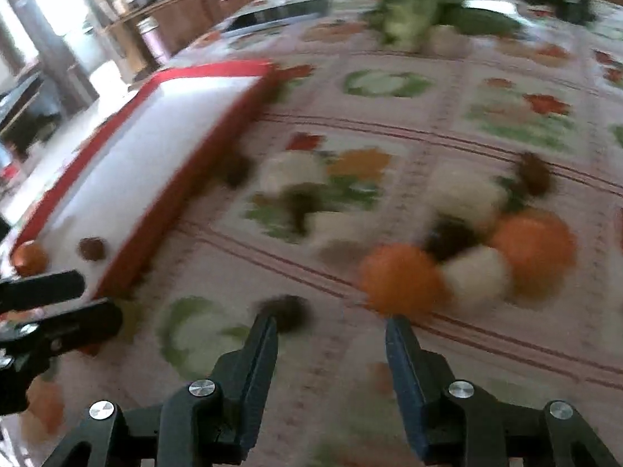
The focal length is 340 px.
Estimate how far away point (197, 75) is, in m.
0.349
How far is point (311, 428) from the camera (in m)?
0.141
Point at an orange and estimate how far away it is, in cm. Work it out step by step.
Pixel: (403, 282)
Opposite edges: (360, 281), (443, 281)
Apparent size = 443 - 360 = 83 px
Physical size ≈ 3.7 cm
Distance = focal length × physical size / apparent size = 340 × 3.7 / 83 = 15.2 cm
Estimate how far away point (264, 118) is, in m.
0.289
